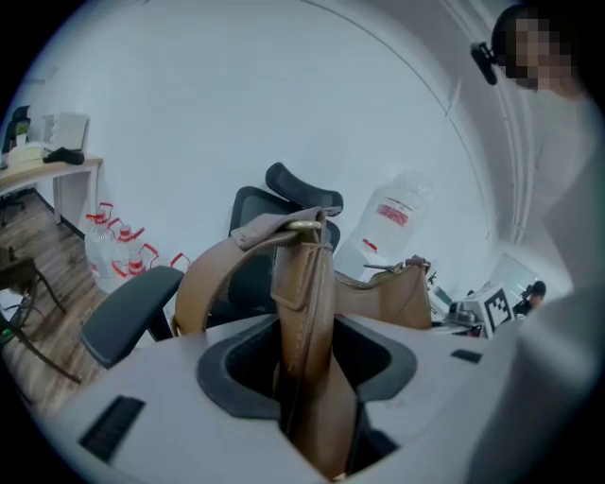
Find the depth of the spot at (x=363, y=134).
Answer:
61.4 cm.
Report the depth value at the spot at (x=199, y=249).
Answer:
63.0 cm.
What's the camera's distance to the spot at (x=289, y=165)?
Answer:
62.4 cm.
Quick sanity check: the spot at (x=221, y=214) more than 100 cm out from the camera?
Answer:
No.
